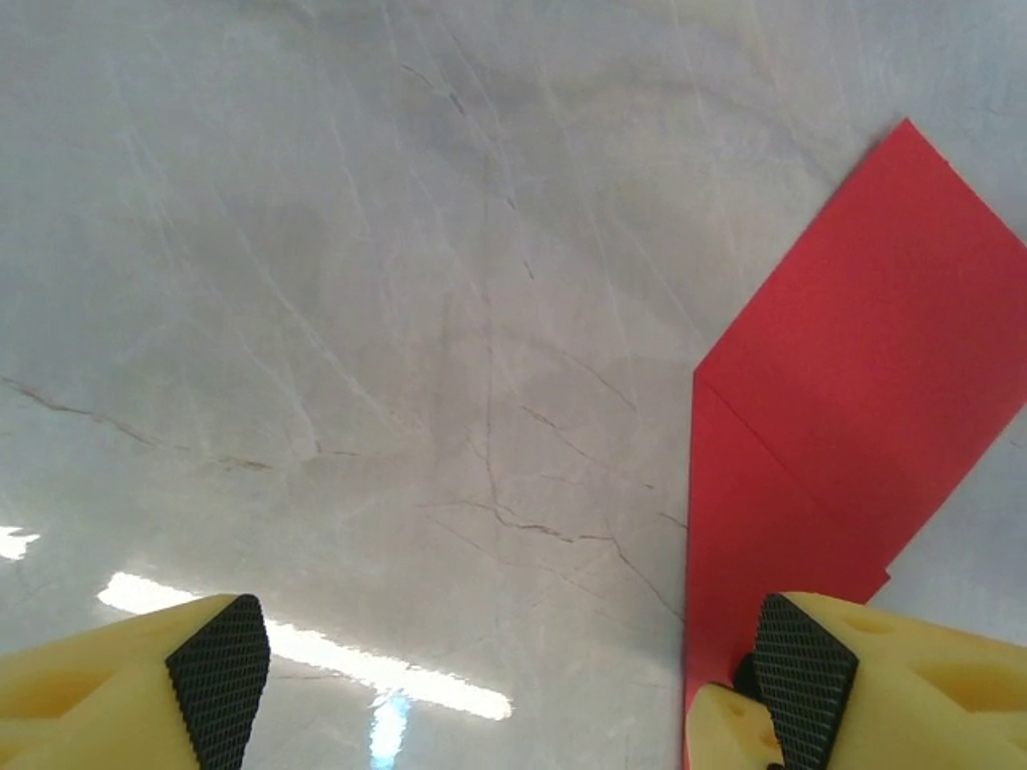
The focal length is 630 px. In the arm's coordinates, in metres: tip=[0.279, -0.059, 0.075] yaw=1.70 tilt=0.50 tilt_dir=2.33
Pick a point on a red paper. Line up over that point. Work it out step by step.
Red paper: pixel (868, 372)
Where the gripper would land: (403, 498)
Offset right in the picture ≈ 0.150 m
Offset up in the picture ≈ 0.020 m
Picture right, in the arm's axes = (cos(yaw), sin(yaw)) = (cos(1.70), sin(1.70)) = (-0.129, 0.992)
Picture up, in the arm's axes = (-sin(yaw), cos(yaw)) = (-0.992, -0.129)
Move = offset right × picture right + offset up × picture up = 0.150 × (-0.129, 0.992) + 0.020 × (-0.992, -0.129) = (-0.039, 0.146) m
Target = tip + move = (0.279, -0.059) + (-0.039, 0.146) = (0.240, 0.087) m
Length of the move = √((-0.039)² + 0.146²) = 0.151 m
Lined up to begin with (within 0.02 m)? 0.151 ≥ 0.02, so no
